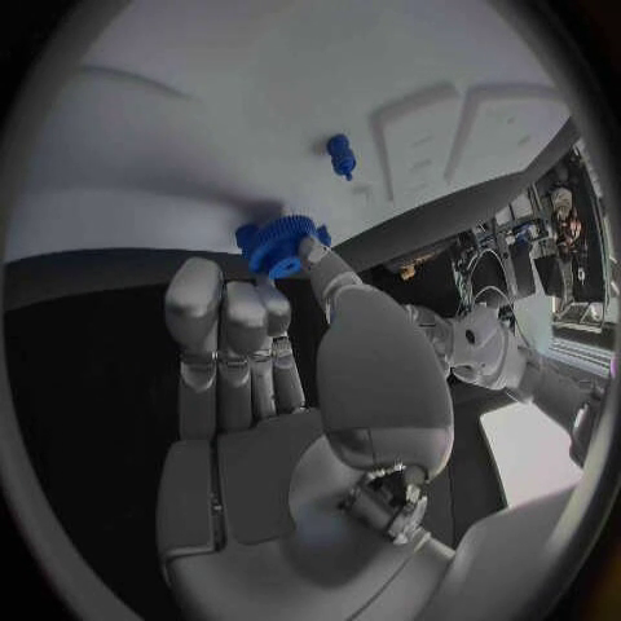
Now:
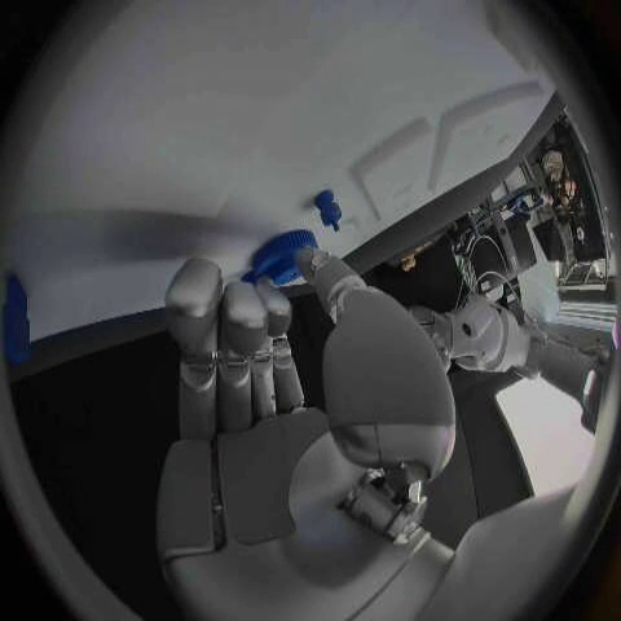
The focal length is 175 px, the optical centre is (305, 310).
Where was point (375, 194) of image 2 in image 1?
[393, 158]
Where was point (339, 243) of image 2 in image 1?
[346, 216]
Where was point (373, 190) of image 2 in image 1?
[391, 151]
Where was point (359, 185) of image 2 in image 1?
[376, 143]
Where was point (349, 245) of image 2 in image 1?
[356, 224]
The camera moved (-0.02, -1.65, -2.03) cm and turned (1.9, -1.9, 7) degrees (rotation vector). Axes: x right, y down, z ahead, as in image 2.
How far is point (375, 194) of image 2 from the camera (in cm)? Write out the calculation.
Same point in image 1: (393, 158)
Lens distortion: too large to triangulate
Depth ≈ 11.3 cm
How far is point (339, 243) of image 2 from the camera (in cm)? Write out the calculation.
Same point in image 1: (346, 216)
Lens distortion: too large to triangulate
Depth ≈ 20.6 cm
